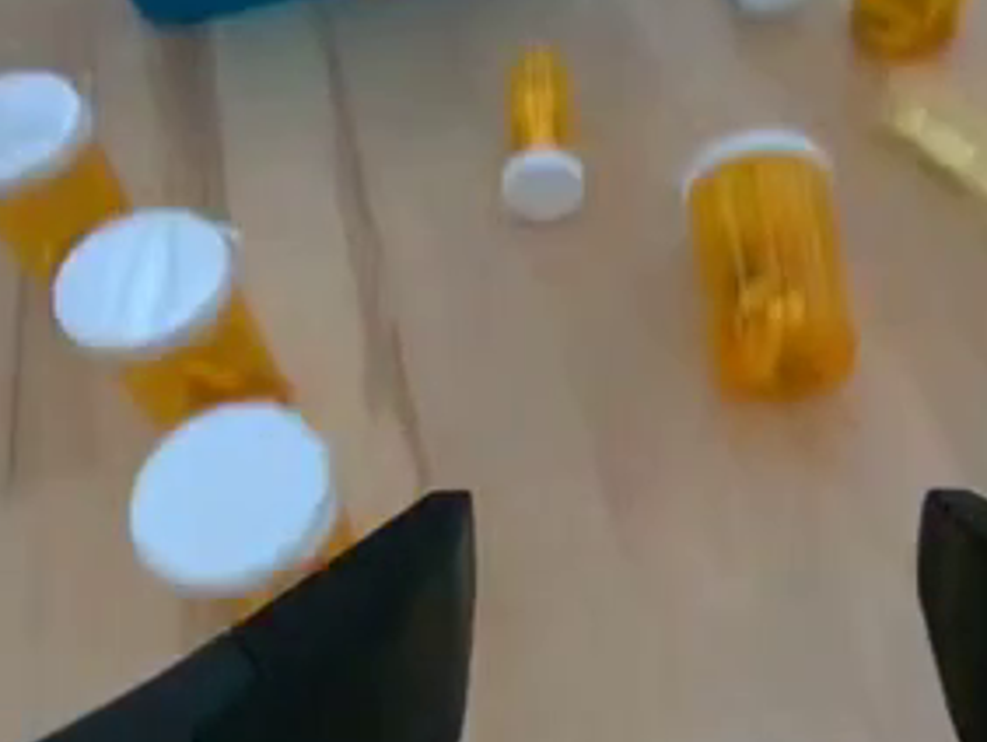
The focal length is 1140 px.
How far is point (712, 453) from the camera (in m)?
0.32
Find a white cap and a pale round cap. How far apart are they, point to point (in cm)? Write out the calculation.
White cap: at (236, 505), depth ≈ 24.6 cm
Pale round cap: at (148, 274), depth ≈ 28.7 cm
Offset in the image plane ≈ 6.3 cm
Depth offset = 28.7 - 24.6 = 4.1 cm
Straight-line distance = √(offset in the image plane² + depth offset²) = √(6.3² + 4.1²) = 7.5 cm
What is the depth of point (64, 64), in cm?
44.3
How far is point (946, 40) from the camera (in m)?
0.40
